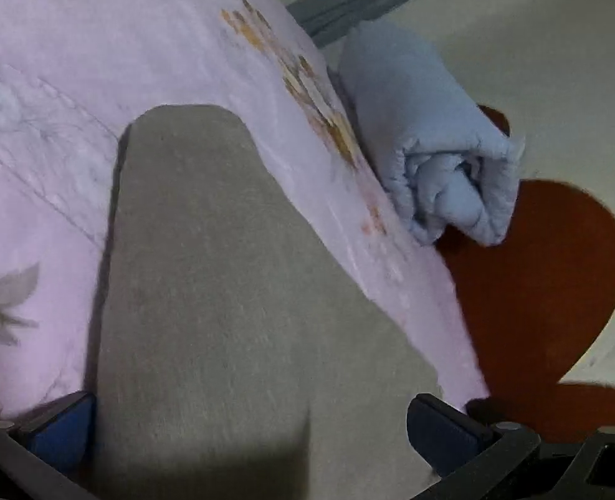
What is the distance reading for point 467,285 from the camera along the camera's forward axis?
1317 mm

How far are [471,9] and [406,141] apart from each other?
128.5cm

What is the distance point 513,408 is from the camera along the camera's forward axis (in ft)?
3.667

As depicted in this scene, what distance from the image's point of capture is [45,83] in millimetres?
172

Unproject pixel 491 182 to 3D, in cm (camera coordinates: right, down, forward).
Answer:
(46.1, -17.1, 109.6)

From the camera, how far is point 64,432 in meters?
0.098

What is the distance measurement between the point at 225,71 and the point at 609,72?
164.9cm

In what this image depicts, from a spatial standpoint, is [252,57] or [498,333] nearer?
[252,57]

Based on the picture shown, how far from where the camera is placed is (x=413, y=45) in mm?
1177

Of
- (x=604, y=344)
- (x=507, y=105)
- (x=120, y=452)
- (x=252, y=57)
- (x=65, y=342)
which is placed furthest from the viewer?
(x=507, y=105)

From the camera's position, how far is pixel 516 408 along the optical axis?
3.659 feet

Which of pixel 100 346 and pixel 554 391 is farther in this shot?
pixel 554 391

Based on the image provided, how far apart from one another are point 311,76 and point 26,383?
2.954ft

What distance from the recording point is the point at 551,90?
1503 mm

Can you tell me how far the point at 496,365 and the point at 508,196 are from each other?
17.93 inches

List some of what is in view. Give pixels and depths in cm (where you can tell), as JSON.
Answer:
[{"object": "grey pants", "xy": [207, 291]}, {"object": "rolled light-blue blanket", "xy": [438, 166], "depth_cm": 103.4}, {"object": "red-brown headboard", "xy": [550, 291], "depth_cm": 118.3}]

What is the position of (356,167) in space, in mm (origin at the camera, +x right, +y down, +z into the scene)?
(90, -150, 839)

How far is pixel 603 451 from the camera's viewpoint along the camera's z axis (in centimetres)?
7.6
